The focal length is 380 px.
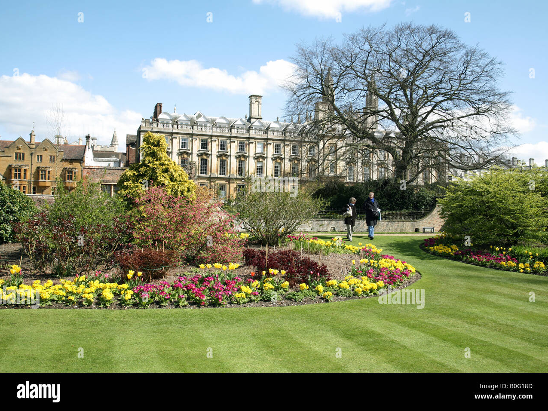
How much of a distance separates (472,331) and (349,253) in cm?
692

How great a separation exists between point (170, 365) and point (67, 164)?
61.5 m

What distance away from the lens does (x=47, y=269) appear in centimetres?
1031

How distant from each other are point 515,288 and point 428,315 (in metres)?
4.08

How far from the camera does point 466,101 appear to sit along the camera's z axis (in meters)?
27.5

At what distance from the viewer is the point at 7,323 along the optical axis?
664 centimetres

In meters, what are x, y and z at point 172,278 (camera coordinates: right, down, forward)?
(-2.59, 1.86, 9.74)

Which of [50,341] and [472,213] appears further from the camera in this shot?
[472,213]

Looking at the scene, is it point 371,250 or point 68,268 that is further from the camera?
point 371,250

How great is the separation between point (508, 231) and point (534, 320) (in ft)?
27.2

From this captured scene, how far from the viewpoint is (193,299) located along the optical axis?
27.3ft

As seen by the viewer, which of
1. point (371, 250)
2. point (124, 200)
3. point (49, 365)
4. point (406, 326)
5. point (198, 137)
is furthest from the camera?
point (198, 137)

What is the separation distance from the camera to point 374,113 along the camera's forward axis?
94.1 feet

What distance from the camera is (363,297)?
9.22 m

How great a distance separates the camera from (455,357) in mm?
5511

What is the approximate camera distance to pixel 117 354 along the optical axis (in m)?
5.41

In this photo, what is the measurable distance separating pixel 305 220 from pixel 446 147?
55.3 feet

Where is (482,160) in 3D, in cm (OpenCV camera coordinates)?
(1529, -330, 2813)

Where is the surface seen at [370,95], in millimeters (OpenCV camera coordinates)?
(7924, -9037, 31502)

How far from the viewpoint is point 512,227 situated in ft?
48.5

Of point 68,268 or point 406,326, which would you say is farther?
point 68,268

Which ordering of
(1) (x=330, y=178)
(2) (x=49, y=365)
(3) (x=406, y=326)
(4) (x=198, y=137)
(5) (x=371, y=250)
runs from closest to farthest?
(2) (x=49, y=365)
(3) (x=406, y=326)
(5) (x=371, y=250)
(1) (x=330, y=178)
(4) (x=198, y=137)

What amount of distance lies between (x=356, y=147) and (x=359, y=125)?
6.09 meters
